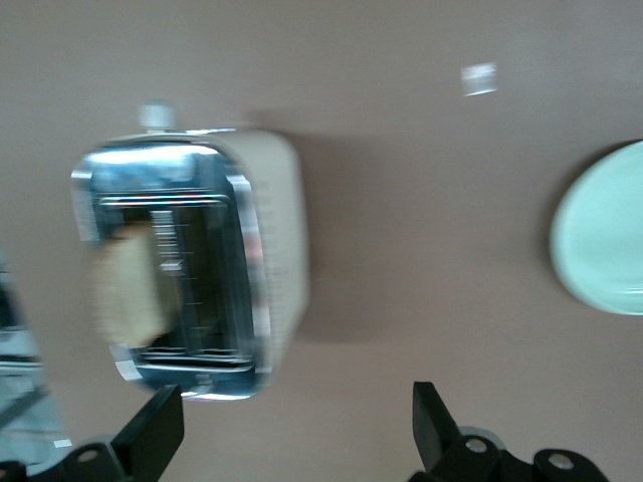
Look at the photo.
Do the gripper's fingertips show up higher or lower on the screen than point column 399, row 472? Higher
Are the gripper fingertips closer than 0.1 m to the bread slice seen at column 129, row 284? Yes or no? No
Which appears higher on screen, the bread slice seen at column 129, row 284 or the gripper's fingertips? The bread slice seen at column 129, row 284
